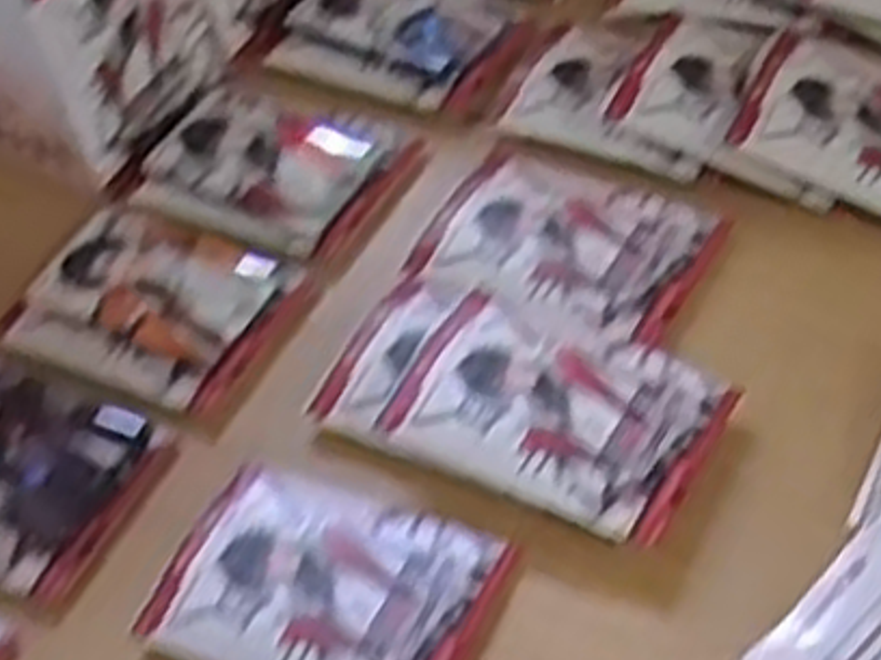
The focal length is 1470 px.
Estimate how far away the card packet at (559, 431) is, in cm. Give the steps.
Edge pixels: (420, 365), (695, 477)
Real span ~ 9.9 cm
Span in pixels = sqrt((695 - 420)**2 + (477 - 365)**2) = 297 px
Distance from the camera = focal length * real span / span in pixels = 1470 * 9.9 / 297 = 49.0 cm
